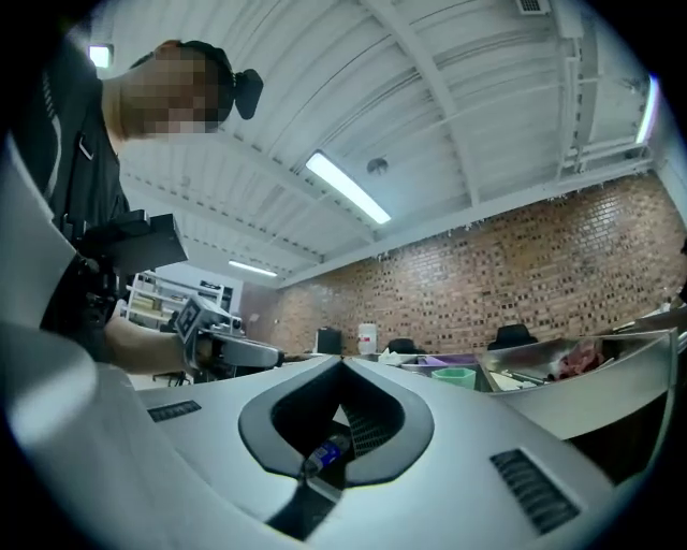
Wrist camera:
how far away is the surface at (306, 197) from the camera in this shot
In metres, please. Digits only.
3.12

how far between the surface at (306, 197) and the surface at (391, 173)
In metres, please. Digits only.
1.79

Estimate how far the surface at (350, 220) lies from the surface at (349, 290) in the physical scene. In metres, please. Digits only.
2.07

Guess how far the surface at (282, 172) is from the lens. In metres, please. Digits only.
2.66

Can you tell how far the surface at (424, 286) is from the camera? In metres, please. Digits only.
3.28

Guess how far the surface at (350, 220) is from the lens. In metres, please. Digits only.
4.03

